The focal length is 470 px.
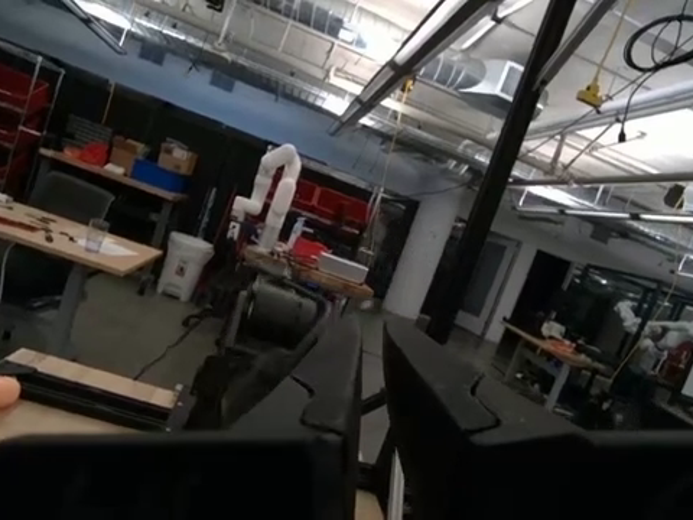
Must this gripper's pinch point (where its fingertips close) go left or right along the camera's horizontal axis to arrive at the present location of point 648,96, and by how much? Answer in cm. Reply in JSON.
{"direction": "right", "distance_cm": 195.5}

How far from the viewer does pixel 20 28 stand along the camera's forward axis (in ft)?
14.29

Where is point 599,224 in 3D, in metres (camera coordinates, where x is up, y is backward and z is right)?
(0.404, -5.440, 2.903)

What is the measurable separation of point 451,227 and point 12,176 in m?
4.53

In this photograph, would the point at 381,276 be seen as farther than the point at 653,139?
Yes

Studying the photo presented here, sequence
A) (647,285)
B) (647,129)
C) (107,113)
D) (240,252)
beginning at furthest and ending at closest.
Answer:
(647,285) > (107,113) > (647,129) > (240,252)

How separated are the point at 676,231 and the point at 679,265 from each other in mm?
367

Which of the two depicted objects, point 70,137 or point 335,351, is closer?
point 335,351

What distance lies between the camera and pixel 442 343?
2.838ft

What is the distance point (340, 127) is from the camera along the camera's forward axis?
16.372 feet

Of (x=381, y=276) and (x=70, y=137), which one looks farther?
(x=381, y=276)

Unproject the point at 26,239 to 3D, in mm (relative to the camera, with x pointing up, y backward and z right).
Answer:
(91, -1980, -1397)

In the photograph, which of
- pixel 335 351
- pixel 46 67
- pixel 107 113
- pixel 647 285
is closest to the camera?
pixel 335 351

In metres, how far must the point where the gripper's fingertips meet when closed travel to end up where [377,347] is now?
5.11

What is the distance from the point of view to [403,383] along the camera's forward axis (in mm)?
89

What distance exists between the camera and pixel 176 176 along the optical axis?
14.395 ft

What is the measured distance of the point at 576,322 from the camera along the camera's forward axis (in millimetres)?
5273

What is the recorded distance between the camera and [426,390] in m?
0.07

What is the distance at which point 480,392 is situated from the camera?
70mm

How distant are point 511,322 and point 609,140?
7.394ft

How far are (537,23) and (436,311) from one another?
3156 millimetres

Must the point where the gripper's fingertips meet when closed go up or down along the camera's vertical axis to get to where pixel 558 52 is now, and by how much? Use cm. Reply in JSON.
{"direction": "up", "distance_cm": 37.6}

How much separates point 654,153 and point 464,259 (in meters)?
4.22

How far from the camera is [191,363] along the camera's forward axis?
321.4cm

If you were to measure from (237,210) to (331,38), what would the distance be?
1.96 meters

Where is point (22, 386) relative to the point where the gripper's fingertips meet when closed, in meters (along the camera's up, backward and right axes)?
(-0.203, -0.685, -0.578)

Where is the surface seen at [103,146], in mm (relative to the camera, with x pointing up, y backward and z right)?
(1069, -4322, -2297)
